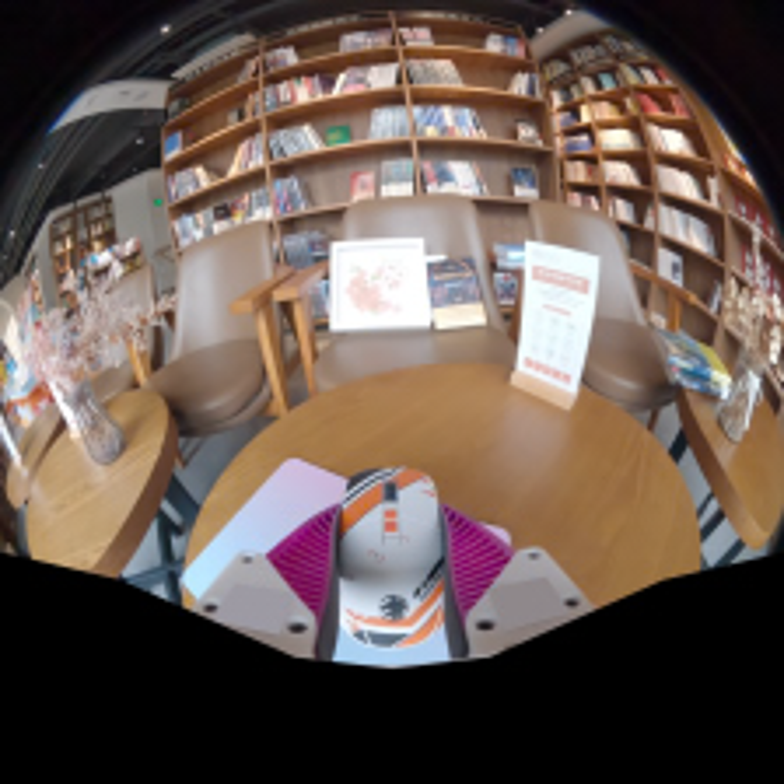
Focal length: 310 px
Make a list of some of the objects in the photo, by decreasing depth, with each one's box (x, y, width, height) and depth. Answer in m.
1. book: [350, 172, 24, 31]; 1.597 m
2. book: [494, 273, 24, 35]; 1.534 m
3. book: [511, 164, 28, 36]; 1.397 m
4. book: [326, 126, 28, 21]; 1.350 m
5. white framed picture: [329, 238, 101, 94]; 0.872 m
6. brown leather chair: [315, 196, 199, 196]; 0.861 m
7. book: [427, 259, 59, 70]; 0.844 m
8. brown leather chair: [144, 220, 143, 218]; 0.744 m
9. brown leather chair: [528, 200, 148, 213]; 0.650 m
10. white menu sign: [511, 242, 87, 168]; 0.337 m

